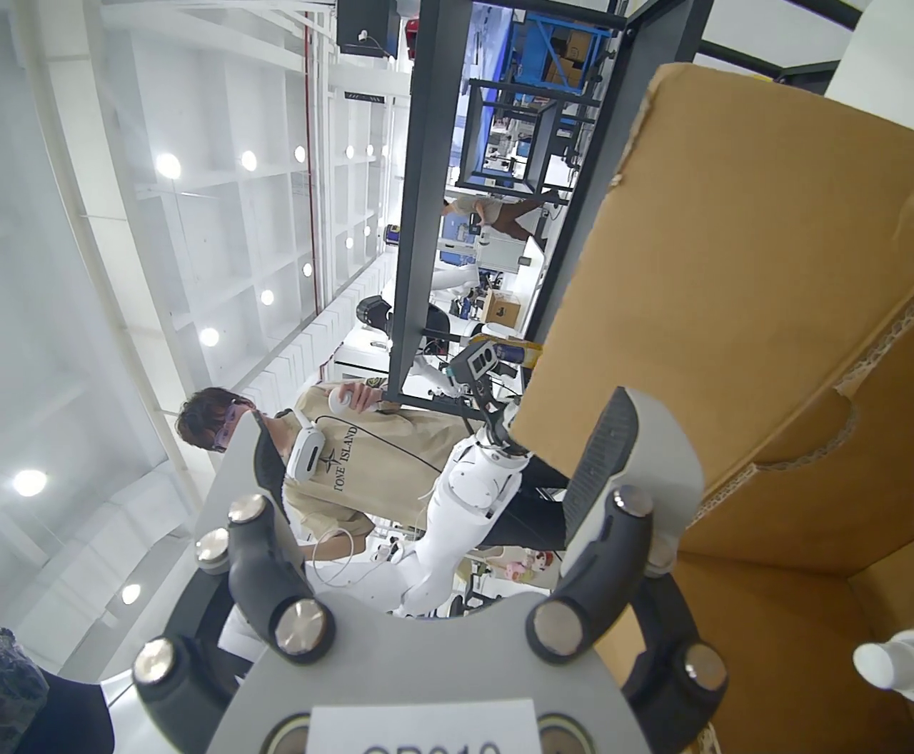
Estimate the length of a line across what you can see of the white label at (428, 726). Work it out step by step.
Actual span ≈ 3.1 cm
Edge pixels: (310, 726), (537, 726)
Apparent span = 537 − 310 = 227 px
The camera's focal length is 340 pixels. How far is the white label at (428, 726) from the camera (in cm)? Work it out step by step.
Depth = focal length × actual span / apparent span = 340 × 3.1 / 227 = 4.6 cm
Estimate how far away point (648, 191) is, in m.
0.154
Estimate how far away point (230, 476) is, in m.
0.091
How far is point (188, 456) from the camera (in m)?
3.521
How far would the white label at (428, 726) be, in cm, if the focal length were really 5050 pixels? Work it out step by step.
Depth = focal length × actual span / apparent span = 5050 × 3.1 / 227 = 69.0 cm
